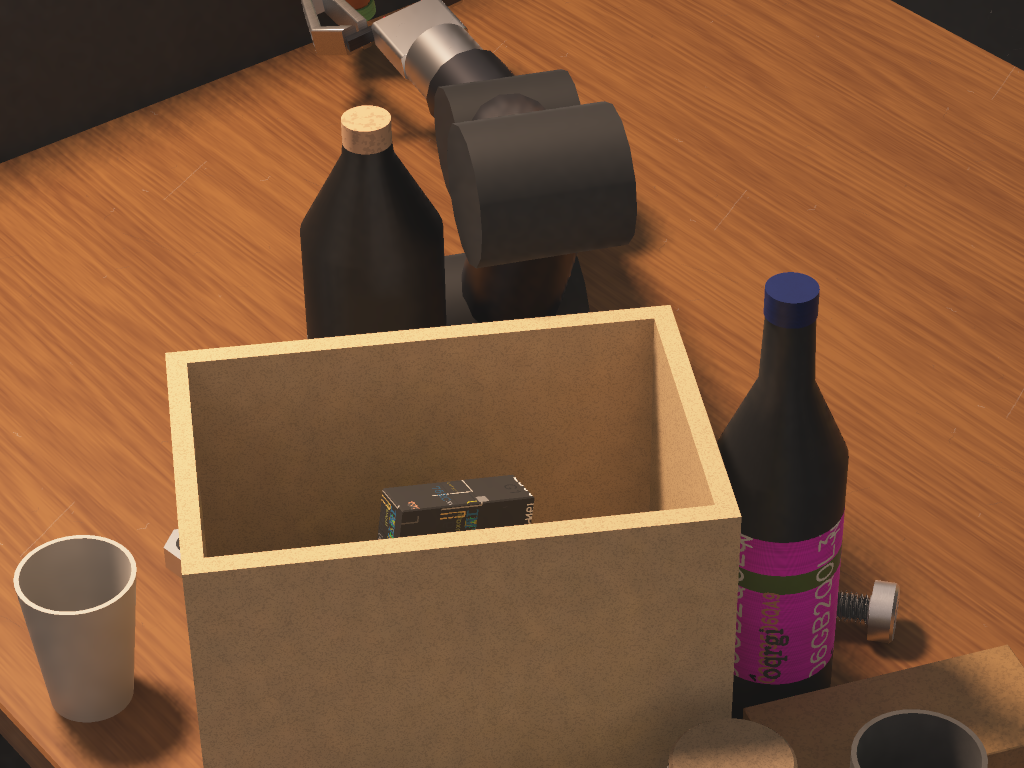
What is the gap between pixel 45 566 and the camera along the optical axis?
1.64 m

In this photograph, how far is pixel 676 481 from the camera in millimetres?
1585

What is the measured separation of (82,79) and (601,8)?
1.527 ft

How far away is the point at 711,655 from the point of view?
1518 millimetres

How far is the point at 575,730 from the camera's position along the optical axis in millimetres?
1537

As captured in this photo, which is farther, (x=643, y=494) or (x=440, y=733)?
(x=643, y=494)

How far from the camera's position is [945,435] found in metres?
1.87

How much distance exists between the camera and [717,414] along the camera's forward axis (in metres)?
1.89

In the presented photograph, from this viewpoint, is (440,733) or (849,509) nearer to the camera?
(440,733)

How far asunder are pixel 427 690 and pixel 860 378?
54.3 centimetres

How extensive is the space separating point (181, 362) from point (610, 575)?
0.957ft

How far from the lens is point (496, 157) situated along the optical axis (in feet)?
5.23

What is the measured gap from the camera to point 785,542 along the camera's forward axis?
1550 millimetres

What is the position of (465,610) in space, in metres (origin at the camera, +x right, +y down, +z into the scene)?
(-0.025, 0.123, 1.471)

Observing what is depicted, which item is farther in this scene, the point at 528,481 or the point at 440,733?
the point at 528,481

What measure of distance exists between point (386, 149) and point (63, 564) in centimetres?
32.0

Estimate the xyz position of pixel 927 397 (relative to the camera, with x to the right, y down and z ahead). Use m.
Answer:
(0.291, 0.009, 1.906)
